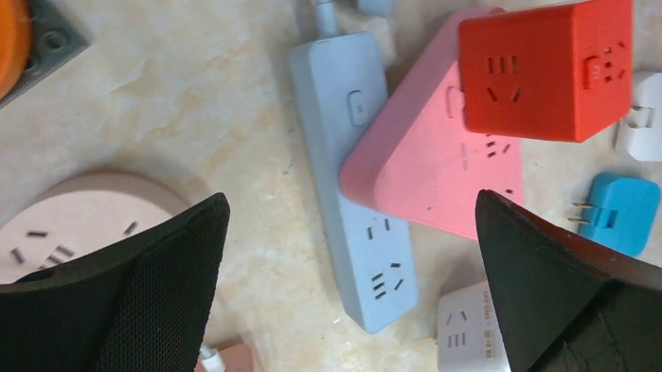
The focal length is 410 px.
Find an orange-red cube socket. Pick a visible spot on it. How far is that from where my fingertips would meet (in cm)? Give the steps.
Where the fingertips would meet: at (354, 200), depth: about 14.9 cm
Orange-red cube socket: at (544, 55), depth: about 17.4 cm
Forward = object depth - fingertip depth = 17.4 - 14.9 = 2.5 cm
Right of the fingertips: about 8.1 cm
Down from the fingertips: about -5.9 cm
Total distance = sqrt(forward^2 + right^2 + down^2) = sqrt(2.5^2 + 8.1^2 + (-5.9)^2) = 10.3 cm
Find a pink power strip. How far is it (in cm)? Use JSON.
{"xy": [419, 168], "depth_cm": 20.6}
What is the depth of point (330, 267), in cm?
26.8
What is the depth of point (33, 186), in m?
0.211
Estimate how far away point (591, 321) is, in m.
0.079
